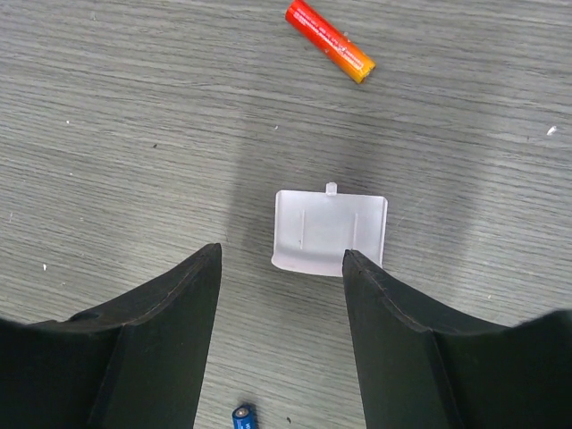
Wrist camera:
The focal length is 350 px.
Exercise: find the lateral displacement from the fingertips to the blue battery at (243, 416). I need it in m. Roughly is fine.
Should be 0.02 m left.
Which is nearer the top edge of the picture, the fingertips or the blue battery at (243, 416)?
The fingertips are nearer the top of the picture than the blue battery at (243, 416).
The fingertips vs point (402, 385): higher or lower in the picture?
The fingertips are higher in the picture.
